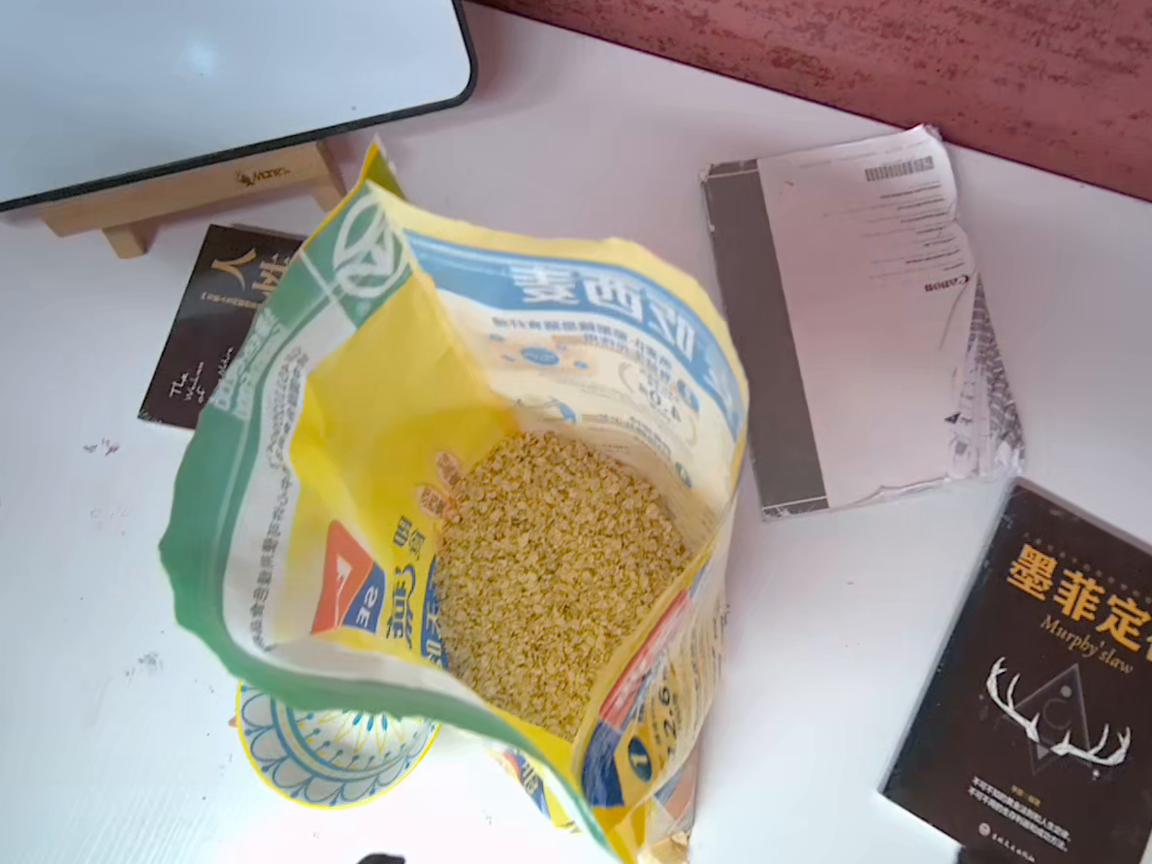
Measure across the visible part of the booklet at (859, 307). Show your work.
True size ≈ 25.5 cm
Opposite edges: (829, 146), (896, 496)
Size in pixels = √((896 - 829)² + (496 - 146)²) = 356 px
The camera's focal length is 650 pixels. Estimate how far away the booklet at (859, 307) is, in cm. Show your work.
Distance from the camera = focal length × true size / size in pixels = 650 × 25.5 / 356 = 46.6 cm
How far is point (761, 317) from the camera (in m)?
0.47
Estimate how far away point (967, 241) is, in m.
0.47
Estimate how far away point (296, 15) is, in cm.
40.8
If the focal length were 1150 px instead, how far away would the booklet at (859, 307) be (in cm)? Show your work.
Distance from the camera = focal length × true size / size in pixels = 1150 × 25.5 / 356 = 82.4 cm
